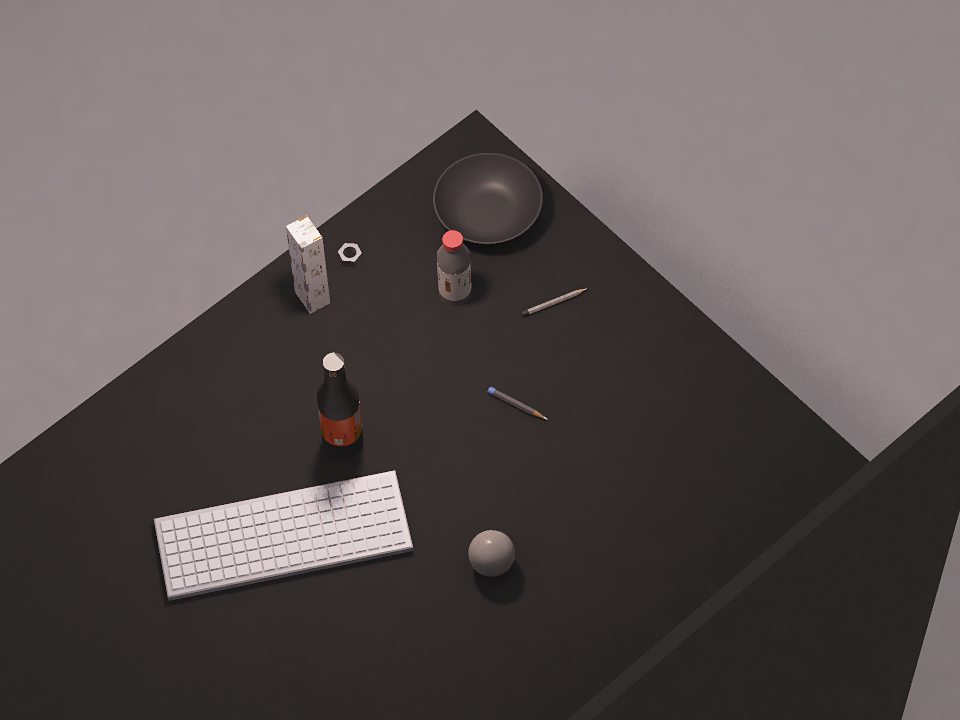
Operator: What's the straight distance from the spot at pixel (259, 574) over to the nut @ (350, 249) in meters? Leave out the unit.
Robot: 0.57
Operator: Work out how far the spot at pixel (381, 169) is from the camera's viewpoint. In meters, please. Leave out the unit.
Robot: 5.48
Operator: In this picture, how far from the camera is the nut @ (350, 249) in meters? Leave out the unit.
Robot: 4.32
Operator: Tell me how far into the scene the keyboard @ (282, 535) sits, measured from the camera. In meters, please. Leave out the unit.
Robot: 4.07
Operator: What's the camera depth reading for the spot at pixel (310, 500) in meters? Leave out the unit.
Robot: 4.09
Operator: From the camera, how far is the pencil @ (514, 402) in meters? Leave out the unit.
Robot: 4.18
